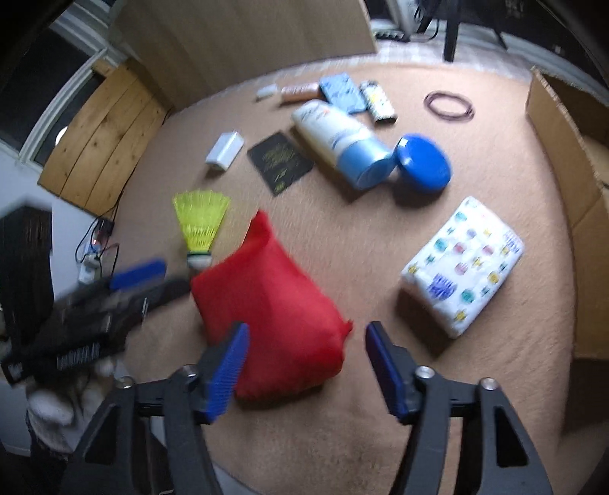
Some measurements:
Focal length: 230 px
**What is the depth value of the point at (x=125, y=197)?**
approx. 18.2 inches

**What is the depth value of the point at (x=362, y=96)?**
approx. 8.4 inches

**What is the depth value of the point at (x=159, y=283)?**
approx. 5.2 inches

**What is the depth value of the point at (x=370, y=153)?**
approx. 6.4 inches

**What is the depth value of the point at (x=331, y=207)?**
approx. 7.6 inches

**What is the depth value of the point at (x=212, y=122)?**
approx. 13.8 inches

